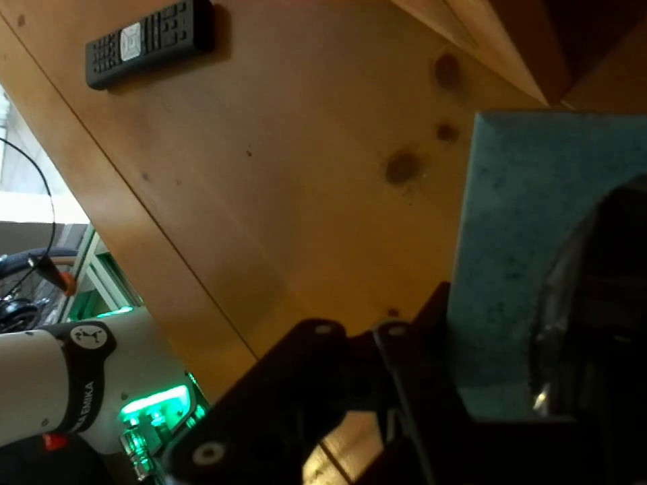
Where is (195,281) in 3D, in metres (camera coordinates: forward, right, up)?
(0.492, -0.124, -0.038)

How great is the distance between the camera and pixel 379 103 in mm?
368

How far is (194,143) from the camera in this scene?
0.49 m

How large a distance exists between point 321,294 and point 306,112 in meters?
0.15

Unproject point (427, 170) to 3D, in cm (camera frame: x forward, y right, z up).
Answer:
(34.4, 7.3, 5.1)

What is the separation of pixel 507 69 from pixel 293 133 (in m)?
0.19

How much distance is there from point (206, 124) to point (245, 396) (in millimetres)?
420

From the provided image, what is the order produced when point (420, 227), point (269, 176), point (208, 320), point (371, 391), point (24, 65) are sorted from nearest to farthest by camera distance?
point (371, 391) → point (420, 227) → point (269, 176) → point (208, 320) → point (24, 65)

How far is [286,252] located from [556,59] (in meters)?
0.25

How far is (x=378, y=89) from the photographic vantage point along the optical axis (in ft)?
1.21

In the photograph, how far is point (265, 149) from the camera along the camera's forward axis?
438 mm

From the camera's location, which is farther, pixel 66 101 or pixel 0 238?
pixel 0 238

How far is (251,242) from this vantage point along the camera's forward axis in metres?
0.45

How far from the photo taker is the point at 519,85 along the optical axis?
0.965ft

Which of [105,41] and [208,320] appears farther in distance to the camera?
[105,41]

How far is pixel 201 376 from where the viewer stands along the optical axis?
48.6cm

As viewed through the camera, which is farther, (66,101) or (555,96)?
(66,101)

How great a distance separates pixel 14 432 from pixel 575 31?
0.58 m

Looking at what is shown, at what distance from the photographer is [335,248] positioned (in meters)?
0.39

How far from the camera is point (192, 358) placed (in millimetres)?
495

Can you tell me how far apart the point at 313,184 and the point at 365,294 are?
10.1 centimetres

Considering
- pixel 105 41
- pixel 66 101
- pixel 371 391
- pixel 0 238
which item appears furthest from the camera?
pixel 0 238

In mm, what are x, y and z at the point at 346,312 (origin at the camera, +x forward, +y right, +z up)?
(385, 18, -55)
